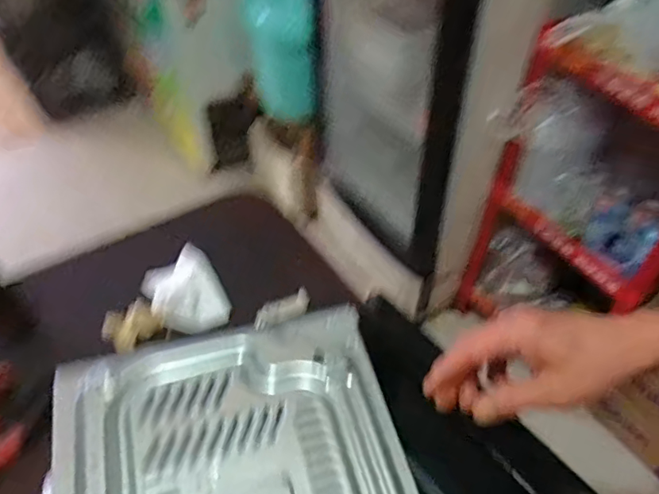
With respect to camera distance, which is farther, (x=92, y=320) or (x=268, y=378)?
(x=92, y=320)

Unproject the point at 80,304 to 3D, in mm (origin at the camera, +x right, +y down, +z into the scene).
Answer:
(-404, 100, 920)

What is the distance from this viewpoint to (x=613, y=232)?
43.40 inches

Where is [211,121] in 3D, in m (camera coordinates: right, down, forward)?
(-0.393, -0.420, 1.927)

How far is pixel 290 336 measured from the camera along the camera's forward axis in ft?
1.589

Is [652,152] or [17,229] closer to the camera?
[652,152]

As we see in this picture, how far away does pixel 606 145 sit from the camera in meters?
1.050

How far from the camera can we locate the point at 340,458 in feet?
1.324

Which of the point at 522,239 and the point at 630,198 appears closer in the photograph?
the point at 630,198

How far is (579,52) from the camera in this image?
3.268 feet

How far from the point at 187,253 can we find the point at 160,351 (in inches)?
14.74

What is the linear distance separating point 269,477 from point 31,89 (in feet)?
8.099

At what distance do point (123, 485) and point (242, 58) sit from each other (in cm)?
153.0

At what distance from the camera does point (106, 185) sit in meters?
2.129

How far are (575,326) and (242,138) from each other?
1653 mm

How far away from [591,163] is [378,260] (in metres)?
0.675

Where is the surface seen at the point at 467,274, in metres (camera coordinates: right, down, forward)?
(0.409, 0.084, 1.518)

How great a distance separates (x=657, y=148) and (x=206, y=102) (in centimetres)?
141.7

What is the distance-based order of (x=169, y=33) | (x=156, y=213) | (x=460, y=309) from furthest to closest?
(x=156, y=213), (x=169, y=33), (x=460, y=309)

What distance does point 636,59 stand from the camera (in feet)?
3.220

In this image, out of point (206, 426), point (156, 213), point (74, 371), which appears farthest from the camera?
point (156, 213)

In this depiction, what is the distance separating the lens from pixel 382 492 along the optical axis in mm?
392

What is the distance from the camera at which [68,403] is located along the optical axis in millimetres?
451
